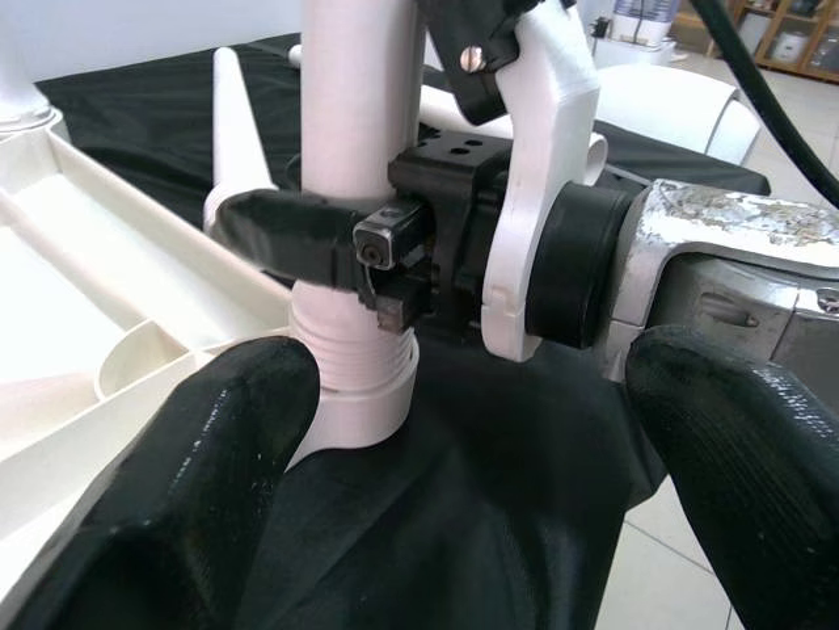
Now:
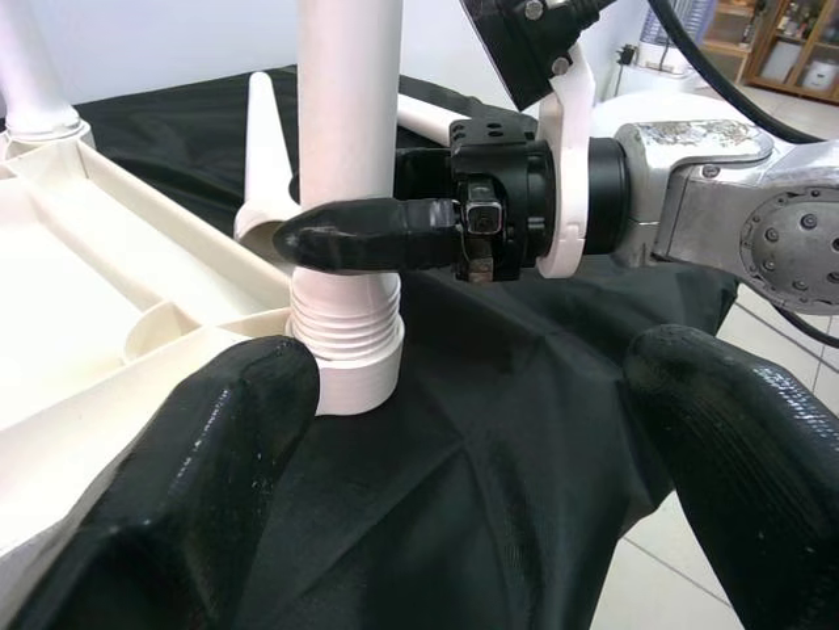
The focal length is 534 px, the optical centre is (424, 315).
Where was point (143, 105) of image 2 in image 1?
[102, 84]
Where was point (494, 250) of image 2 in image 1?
moved
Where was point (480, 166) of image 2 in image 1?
moved
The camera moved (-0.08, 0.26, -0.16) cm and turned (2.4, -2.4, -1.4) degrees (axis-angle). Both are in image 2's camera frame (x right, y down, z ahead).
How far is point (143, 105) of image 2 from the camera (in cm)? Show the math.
In image 1: (102, 84)
Lens distortion: small
Without the rotation = (102, 84) rotated by (-2.4, 2.4, 1.4) degrees = (142, 108)
Parallax in y = 108 − 105 = 3 px, too small to triangulate
Estimated depth ≈ 47.7 cm
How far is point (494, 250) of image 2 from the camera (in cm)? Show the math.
In image 1: it moved, so can't triangulate
Estimated depth ≈ 19.2 cm
